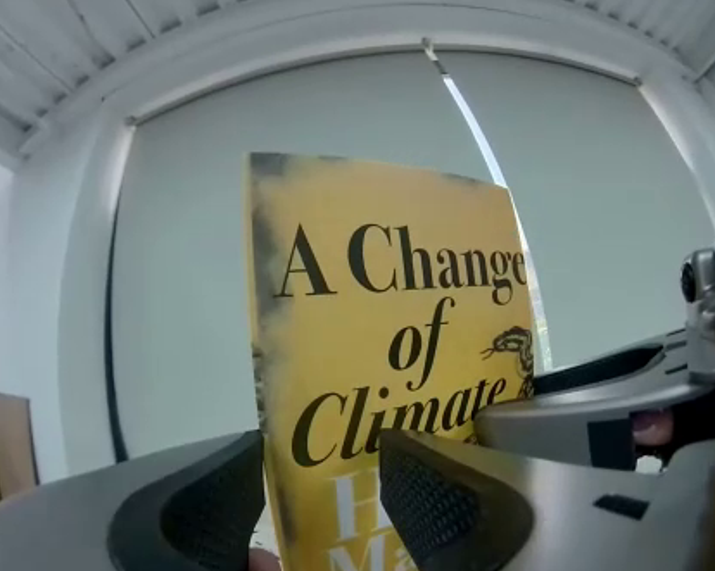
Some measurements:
- How far is point (258,195) from where the picture was taken?
(A) 18.9 centimeters
(B) 37.5 centimeters
(C) 74.3 centimeters
(D) 9.5 centimeters
- (D) 9.5 centimeters
- i need the depth for point (265,306)
(A) 9.1 centimeters
(B) 5.4 centimeters
- (A) 9.1 centimeters
- Give me the range from the camera to point (513,266).
(A) 13.4 centimeters
(B) 6.2 centimeters
- (A) 13.4 centimeters
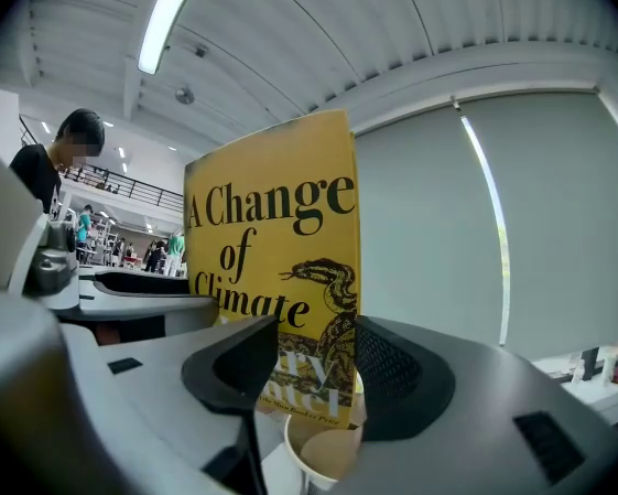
- How far is point (331,324) from where the picture was taken?
(A) 9.8 centimeters
(B) 20.1 centimeters
- (A) 9.8 centimeters
- i need the depth for point (404,241)
(A) 52.2 centimeters
(B) 214.8 centimeters
(C) 105.9 centimeters
- (C) 105.9 centimeters
- Give me the range from the camera to point (340,101).
(A) 35.2 centimeters
(B) 53.9 centimeters
(C) 82.5 centimeters
(D) 126.2 centimeters
- (D) 126.2 centimeters
